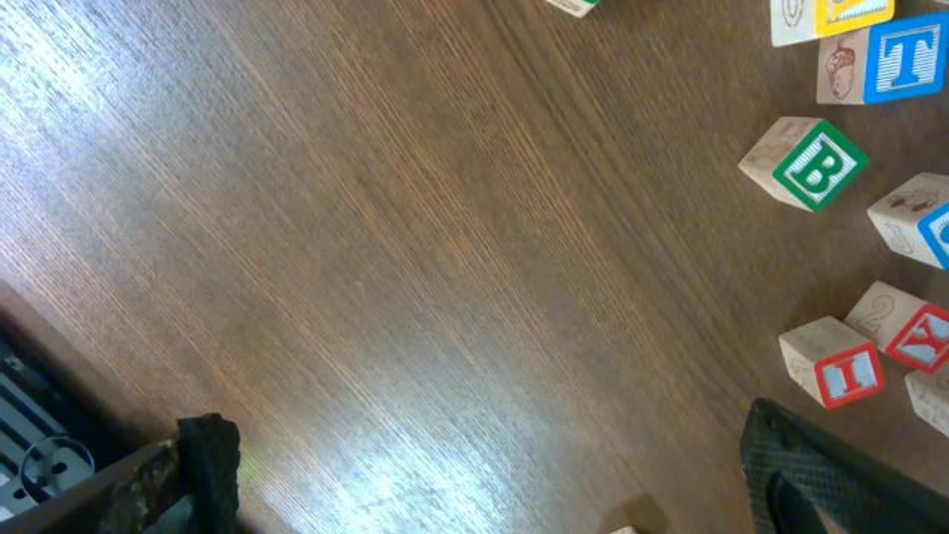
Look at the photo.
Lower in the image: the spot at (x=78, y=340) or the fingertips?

The fingertips.

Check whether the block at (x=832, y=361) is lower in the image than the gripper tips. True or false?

False.

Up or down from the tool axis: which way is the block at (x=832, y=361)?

Down.

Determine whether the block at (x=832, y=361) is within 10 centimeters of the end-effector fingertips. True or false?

False.

